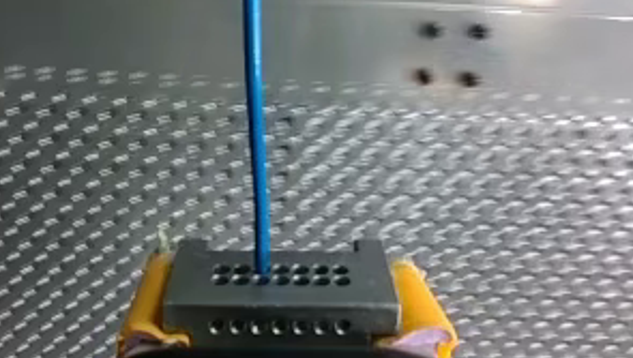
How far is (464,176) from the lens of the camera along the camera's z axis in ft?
1.51

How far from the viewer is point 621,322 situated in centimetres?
51.7

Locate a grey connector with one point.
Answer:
[282,290]

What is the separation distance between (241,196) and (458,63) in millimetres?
171

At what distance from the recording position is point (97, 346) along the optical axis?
1.625ft

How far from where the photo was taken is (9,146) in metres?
0.43

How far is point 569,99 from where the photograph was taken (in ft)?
1.45

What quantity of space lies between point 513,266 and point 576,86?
138mm

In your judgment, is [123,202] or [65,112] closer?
[65,112]

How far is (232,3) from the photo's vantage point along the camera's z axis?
1.323 feet

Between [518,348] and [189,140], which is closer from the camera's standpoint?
[189,140]

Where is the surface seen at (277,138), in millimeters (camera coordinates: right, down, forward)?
(-26, -28, 439)

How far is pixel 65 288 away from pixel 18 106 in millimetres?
142

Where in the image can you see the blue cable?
(252,71)

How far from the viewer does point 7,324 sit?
48.3cm

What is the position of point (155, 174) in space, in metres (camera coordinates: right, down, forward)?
(-0.112, -0.003, 0.444)

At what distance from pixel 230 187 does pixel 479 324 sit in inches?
8.75

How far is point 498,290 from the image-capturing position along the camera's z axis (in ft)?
1.63

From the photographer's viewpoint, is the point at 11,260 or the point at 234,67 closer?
the point at 234,67
